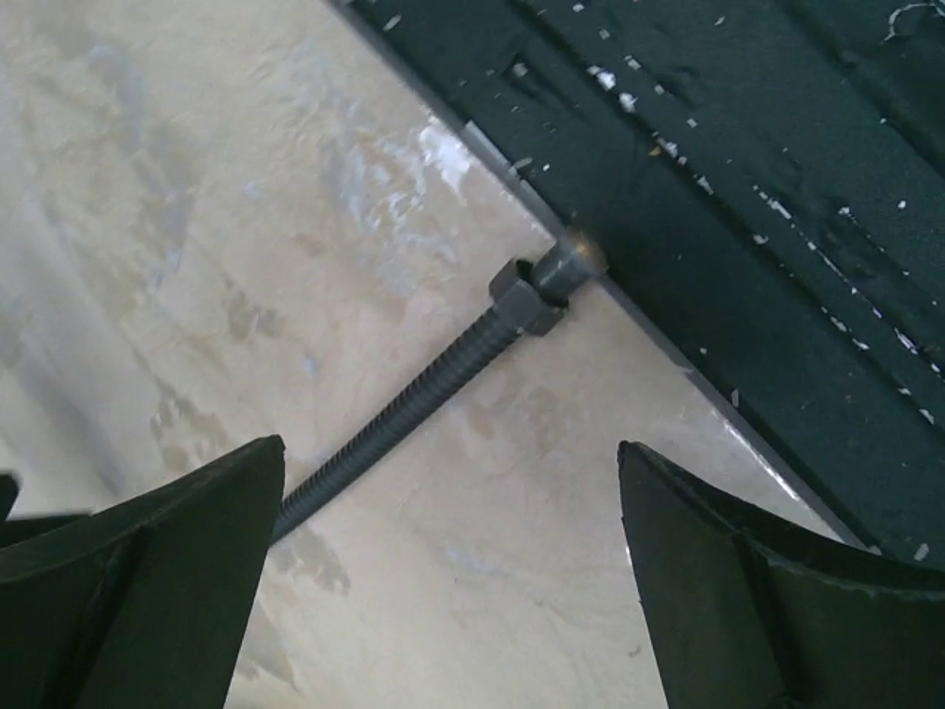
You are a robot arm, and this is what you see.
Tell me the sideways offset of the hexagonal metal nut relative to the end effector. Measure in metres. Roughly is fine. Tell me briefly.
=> Best guess: 0.02 m to the right.
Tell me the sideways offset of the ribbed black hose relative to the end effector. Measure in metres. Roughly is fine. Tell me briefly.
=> Best guess: 0.01 m to the right.
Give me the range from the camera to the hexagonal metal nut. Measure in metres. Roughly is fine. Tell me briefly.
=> Close to 0.17 m.
